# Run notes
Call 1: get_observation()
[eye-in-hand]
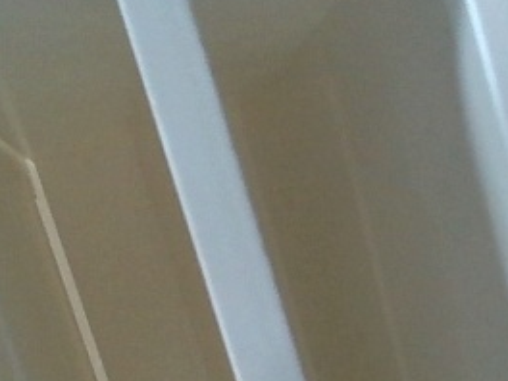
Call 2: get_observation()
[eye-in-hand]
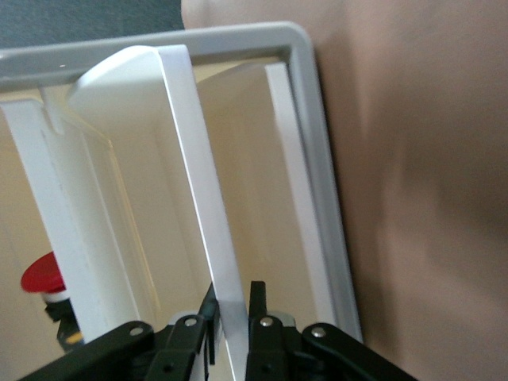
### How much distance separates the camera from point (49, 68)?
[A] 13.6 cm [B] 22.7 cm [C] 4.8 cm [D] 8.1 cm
A

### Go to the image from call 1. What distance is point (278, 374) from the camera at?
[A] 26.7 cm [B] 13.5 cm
B

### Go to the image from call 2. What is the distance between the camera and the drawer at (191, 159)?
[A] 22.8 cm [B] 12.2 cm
B

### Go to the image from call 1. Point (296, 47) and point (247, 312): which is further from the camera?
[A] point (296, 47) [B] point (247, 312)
A

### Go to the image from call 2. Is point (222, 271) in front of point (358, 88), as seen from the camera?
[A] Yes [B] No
A

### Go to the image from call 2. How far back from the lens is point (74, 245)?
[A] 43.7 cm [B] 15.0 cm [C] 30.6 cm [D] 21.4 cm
B

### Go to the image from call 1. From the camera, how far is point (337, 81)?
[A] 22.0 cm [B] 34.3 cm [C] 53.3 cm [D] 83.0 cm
A

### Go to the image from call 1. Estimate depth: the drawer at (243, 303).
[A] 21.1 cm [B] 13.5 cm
B

